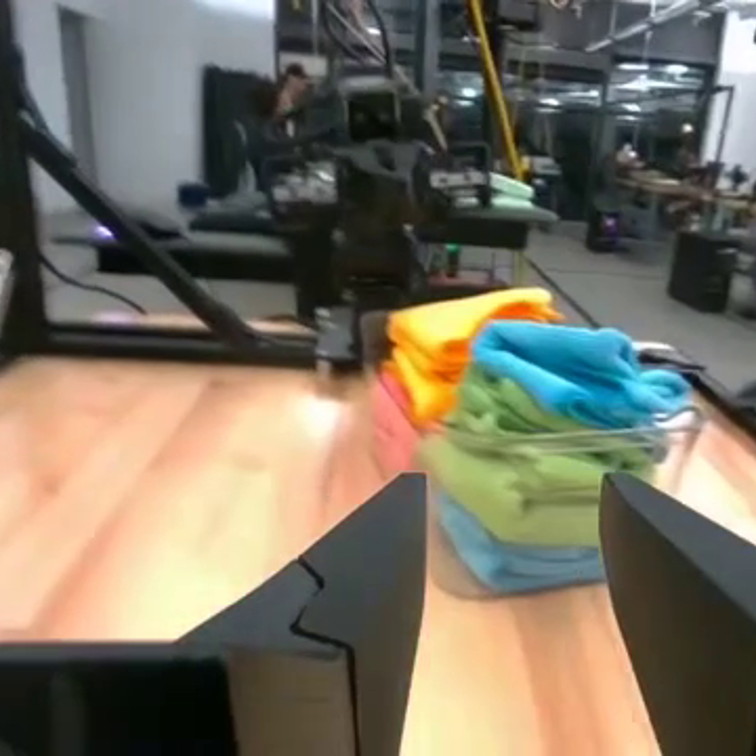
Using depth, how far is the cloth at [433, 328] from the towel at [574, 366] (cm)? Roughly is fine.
Somewhere around 13 centimetres.
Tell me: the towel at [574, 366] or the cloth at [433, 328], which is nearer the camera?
The towel is nearer the lens.
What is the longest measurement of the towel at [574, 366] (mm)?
Estimated 129 millimetres.
